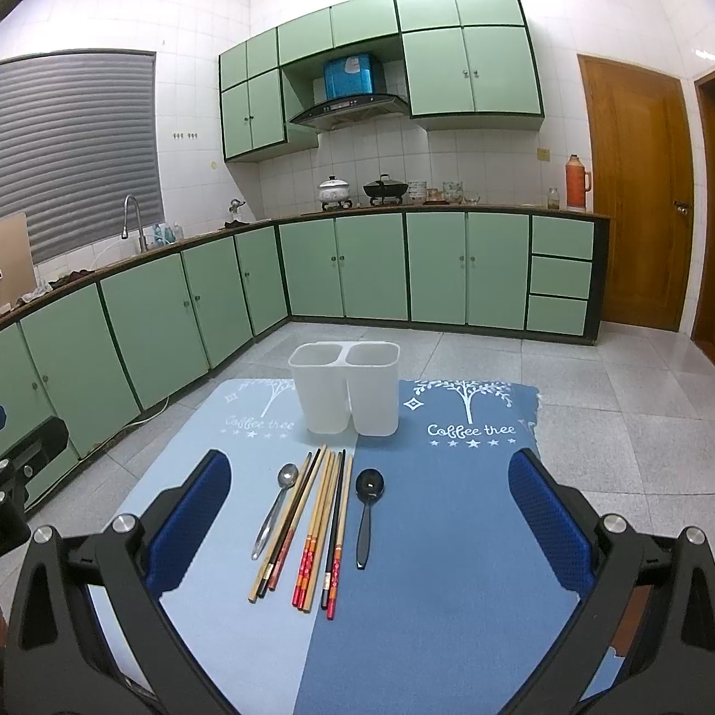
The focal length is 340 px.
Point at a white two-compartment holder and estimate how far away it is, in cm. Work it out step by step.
Location: (342, 380)
Endpoints: (295, 387), (397, 389)
Size in pixels = √((397 − 295)² + (389 − 387)²) = 102 px
Actual size ≈ 14.3 cm
Distance from the camera = focal length × actual size ÷ size in pixels = 340 × 14.3 ÷ 102 = 47.7 cm
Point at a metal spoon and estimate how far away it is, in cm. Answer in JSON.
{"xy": [287, 472], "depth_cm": 42.6}
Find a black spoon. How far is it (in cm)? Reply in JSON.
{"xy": [370, 482], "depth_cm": 39.3}
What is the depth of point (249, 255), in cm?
201.3
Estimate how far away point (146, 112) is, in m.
1.43
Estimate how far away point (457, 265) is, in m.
1.88
